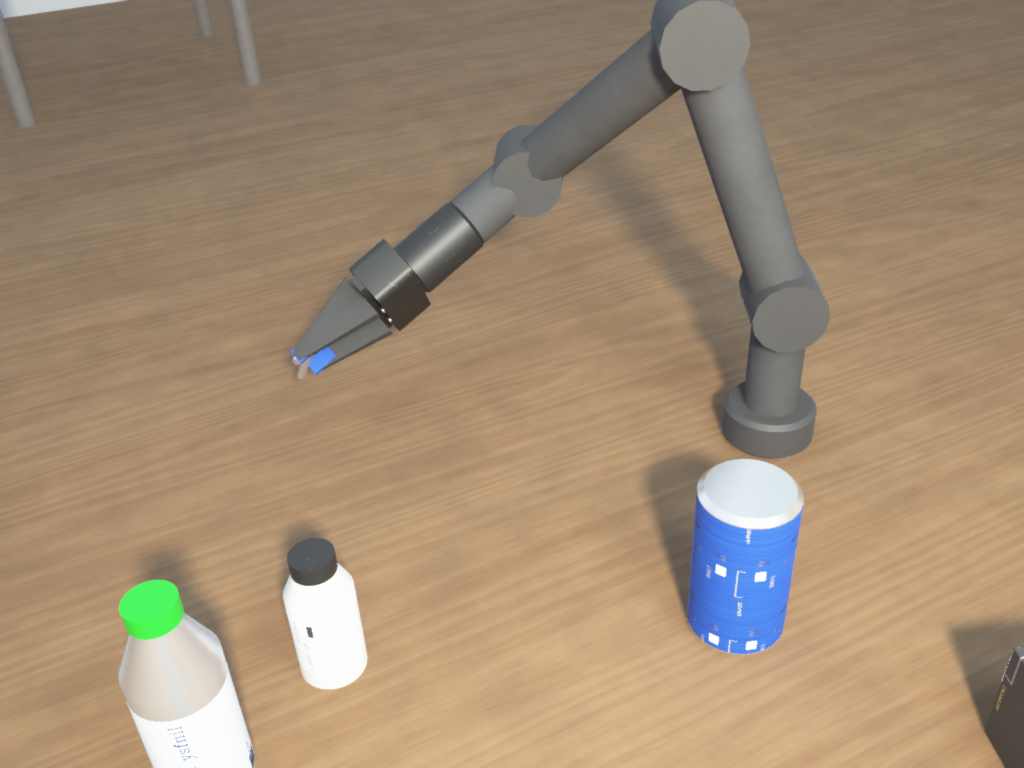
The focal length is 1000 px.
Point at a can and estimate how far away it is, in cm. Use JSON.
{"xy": [743, 555], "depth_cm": 61.8}
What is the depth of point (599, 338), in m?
1.014
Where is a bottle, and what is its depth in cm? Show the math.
Position in the image: (323, 616)
Edges: (288, 620), (357, 606)
Size in pixels = √((357 - 288)² + (620 - 606)²) = 70 px
True size ≈ 4.4 cm
Distance = focal length × true size / size in pixels = 1000 × 4.4 / 70 = 62.9 cm
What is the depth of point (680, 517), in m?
0.788
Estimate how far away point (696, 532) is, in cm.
64.4
